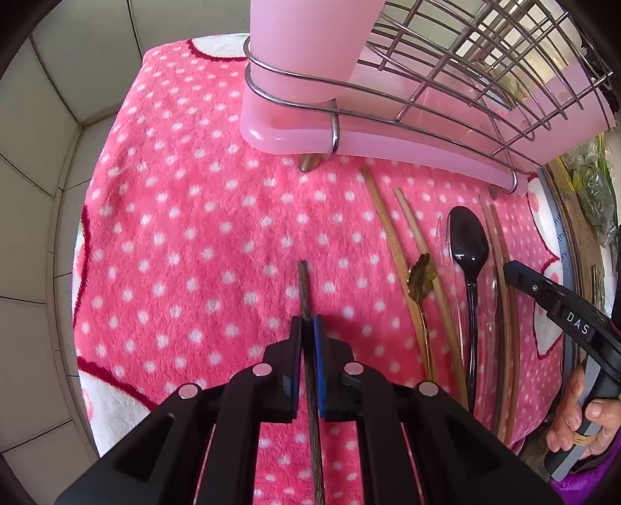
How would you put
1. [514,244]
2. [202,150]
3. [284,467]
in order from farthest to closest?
[514,244] > [202,150] > [284,467]

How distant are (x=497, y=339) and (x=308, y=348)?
0.550ft

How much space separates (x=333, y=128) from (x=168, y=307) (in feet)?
0.425

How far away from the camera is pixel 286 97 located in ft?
0.348

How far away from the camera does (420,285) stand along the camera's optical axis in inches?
5.14

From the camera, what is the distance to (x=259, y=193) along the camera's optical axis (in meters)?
0.138

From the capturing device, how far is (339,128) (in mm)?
116

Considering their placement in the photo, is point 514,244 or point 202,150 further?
point 514,244

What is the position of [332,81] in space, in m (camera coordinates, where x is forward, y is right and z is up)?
(0.093, 0.011, 0.082)

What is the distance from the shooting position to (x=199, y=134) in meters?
0.136

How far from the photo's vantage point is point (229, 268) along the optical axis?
0.123 m

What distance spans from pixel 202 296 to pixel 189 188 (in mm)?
65

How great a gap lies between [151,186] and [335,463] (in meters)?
0.210

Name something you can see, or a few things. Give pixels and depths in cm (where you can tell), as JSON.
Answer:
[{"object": "wire dish rack", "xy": [459, 66]}, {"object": "pink plastic tray", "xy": [294, 136], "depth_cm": 11.6}, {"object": "pink dotted blanket", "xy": [186, 218], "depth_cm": 12.4}, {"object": "black spoon", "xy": [468, 241], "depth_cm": 15.1}, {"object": "pink cup holder", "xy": [306, 46]}, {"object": "dark chopstick", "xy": [304, 288], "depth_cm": 12.9}]

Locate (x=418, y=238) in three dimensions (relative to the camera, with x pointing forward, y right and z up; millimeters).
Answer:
(148, 72, 10)

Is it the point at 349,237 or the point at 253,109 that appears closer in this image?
the point at 253,109

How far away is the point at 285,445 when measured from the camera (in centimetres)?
10.5

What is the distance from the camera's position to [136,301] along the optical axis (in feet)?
0.344
